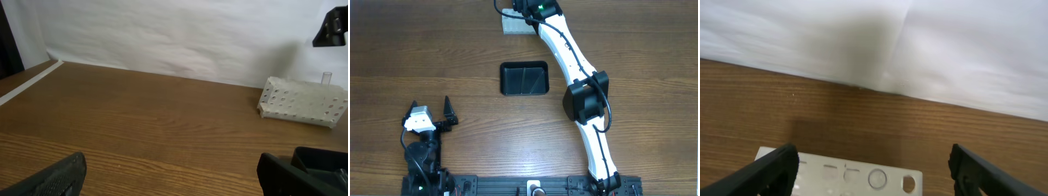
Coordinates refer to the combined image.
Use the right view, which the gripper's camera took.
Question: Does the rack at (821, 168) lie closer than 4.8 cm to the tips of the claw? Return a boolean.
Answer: false

